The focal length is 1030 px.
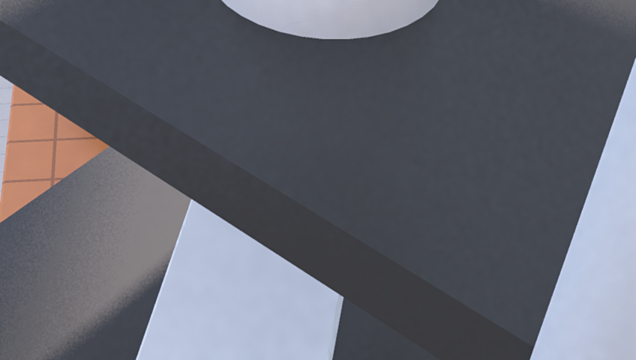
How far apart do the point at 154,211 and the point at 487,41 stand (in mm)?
221

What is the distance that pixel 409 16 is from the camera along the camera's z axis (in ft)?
0.745

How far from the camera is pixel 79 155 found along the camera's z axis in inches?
27.77

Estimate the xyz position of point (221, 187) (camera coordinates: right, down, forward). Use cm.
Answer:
(-1.9, 0.2, 20.3)

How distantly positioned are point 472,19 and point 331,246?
72mm

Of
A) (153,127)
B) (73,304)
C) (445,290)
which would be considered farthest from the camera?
(73,304)

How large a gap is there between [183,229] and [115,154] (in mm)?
84

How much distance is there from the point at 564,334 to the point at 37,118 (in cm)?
62.7

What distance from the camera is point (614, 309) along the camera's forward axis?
0.467 ft

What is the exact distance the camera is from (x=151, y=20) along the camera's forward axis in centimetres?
22.5

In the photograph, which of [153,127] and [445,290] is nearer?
[445,290]

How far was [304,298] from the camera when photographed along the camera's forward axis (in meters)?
0.351

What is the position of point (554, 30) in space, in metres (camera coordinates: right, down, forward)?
(0.053, -0.033, 0.231)

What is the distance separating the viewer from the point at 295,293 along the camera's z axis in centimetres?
35.3

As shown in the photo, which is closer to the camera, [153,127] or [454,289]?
[454,289]

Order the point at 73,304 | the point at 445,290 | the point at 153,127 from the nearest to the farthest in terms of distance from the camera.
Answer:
the point at 445,290 → the point at 153,127 → the point at 73,304

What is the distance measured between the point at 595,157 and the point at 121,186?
26.1 centimetres

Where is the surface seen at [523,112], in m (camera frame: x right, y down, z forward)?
(0.042, -0.014, 0.211)

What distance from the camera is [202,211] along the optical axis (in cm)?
37.7

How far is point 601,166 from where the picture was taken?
0.439 feet

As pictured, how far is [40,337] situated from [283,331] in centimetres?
9.3

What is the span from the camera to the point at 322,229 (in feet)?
0.618
